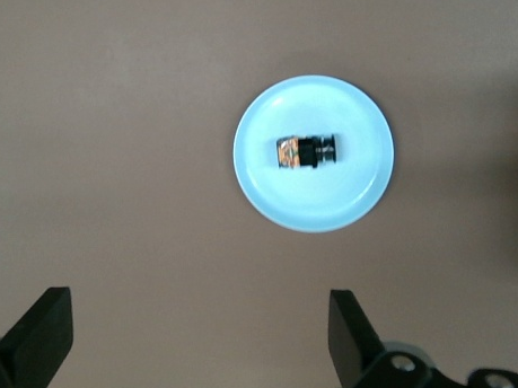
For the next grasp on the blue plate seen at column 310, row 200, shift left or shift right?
right
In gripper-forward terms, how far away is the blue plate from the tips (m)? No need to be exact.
0.37
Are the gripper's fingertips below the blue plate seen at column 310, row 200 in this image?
yes
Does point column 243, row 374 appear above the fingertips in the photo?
no
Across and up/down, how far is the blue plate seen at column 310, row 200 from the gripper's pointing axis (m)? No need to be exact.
0.11 to the right, 0.03 down
